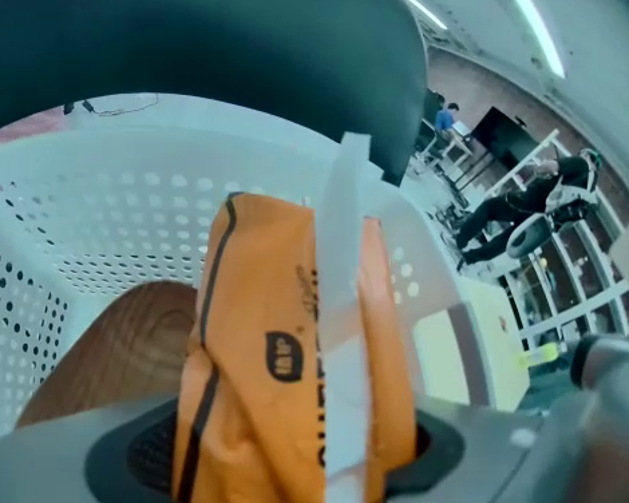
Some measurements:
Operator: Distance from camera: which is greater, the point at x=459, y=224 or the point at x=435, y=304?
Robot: point at x=459, y=224
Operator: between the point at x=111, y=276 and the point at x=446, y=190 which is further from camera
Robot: point at x=446, y=190
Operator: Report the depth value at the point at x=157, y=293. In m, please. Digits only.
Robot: 0.162
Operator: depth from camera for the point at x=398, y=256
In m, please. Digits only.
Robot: 0.153
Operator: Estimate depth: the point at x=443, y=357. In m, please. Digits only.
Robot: 0.354
